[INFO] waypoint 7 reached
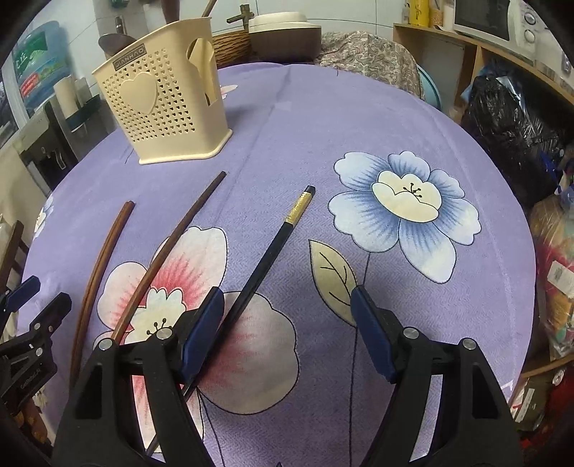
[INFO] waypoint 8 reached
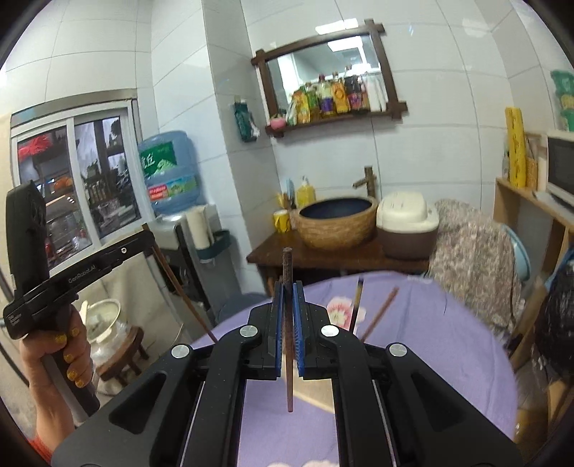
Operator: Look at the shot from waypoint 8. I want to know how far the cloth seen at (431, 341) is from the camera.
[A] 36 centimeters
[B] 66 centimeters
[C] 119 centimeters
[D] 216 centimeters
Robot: [A]
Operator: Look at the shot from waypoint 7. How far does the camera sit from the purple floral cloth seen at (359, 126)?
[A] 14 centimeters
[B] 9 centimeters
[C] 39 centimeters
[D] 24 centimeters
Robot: [D]
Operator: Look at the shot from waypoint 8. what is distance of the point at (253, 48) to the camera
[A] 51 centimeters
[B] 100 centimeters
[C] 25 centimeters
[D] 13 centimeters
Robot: [B]
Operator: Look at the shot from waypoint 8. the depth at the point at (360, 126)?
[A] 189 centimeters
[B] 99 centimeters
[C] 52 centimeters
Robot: [B]
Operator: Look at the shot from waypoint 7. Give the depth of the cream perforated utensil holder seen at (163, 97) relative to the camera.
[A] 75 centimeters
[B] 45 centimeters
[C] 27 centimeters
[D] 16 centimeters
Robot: [D]
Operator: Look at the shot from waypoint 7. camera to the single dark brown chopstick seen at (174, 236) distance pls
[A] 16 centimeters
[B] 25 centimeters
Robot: [A]
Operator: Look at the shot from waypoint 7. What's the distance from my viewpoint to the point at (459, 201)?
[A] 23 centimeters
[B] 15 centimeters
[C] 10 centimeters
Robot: [B]
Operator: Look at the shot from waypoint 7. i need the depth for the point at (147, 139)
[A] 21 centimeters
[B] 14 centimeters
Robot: [A]
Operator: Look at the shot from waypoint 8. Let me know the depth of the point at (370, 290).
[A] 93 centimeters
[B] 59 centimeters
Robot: [B]
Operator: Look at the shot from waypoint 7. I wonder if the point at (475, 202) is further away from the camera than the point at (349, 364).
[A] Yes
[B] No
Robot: [A]
